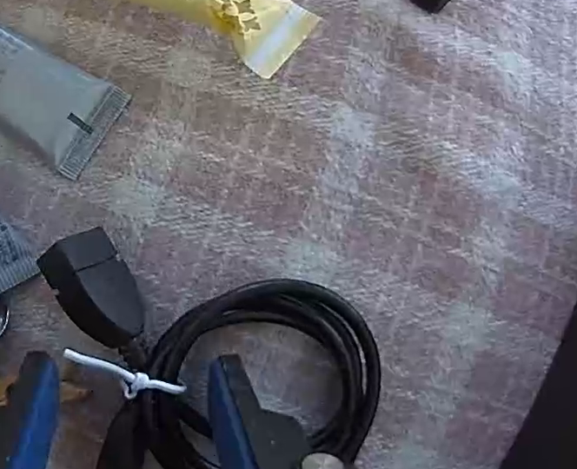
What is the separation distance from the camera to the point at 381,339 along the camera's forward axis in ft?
0.453

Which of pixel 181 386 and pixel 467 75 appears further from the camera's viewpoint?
pixel 467 75

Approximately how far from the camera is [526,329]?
0.472 feet

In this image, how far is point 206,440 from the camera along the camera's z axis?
12.6 cm

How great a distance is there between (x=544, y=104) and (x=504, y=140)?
0.073 ft

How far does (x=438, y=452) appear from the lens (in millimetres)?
136

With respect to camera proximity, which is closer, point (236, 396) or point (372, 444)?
point (236, 396)

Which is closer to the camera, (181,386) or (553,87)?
(181,386)

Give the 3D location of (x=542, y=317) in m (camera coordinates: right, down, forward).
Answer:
(0.077, 0.024, 0.145)

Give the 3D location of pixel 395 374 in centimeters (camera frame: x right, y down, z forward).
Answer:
(3.0, 3.6, 13.7)

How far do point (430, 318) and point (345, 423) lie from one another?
0.036 m

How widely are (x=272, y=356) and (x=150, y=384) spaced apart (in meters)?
0.033

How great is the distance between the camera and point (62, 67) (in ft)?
0.430

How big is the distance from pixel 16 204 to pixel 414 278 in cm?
10.9

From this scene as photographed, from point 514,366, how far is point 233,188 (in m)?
0.095

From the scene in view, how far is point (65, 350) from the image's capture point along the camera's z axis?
123mm

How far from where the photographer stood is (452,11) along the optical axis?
0.509ft

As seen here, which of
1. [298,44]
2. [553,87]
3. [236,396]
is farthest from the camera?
[553,87]

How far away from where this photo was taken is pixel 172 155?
0.451 ft

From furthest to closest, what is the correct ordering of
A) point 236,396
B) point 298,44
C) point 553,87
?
1. point 553,87
2. point 298,44
3. point 236,396

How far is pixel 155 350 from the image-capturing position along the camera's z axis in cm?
12.0

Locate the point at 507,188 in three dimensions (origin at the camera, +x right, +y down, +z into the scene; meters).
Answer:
(0.066, -0.013, 0.148)

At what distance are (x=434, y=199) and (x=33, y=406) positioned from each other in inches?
4.41
